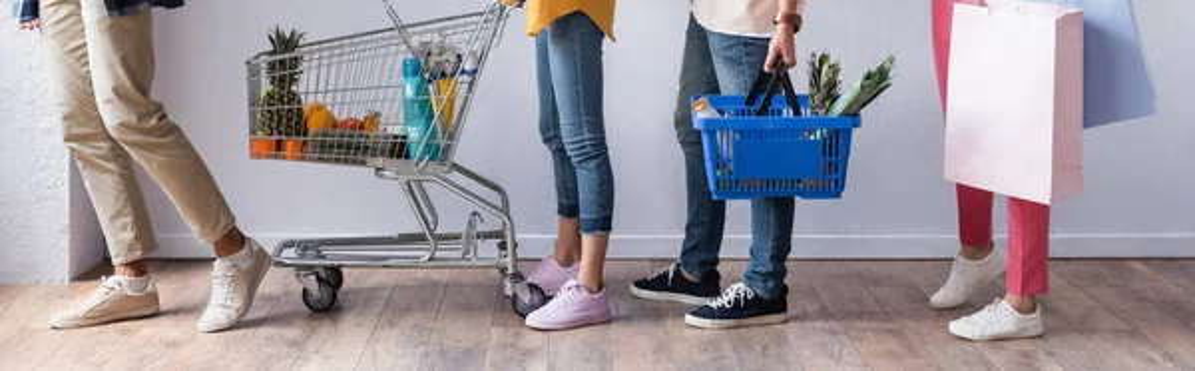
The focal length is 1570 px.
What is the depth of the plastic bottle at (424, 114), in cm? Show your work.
Opposite edges: (413, 55), (424, 160)
Actual size ≈ 24.4 cm
Size in pixels = √((424 - 413)² + (160 - 55)²) = 106 px
Distance = focal length · actual size / size in pixels = 1570 · 24.4 / 106 = 361.4 cm
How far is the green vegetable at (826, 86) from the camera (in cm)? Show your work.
Opposite edges: (823, 50), (825, 114)
Actual size ≈ 14.2 cm
Size in pixels = √((825 - 823)² + (114 - 50)²) = 64 px
Distance = focal length · actual size / size in pixels = 1570 · 14.2 / 64 = 348.3 cm
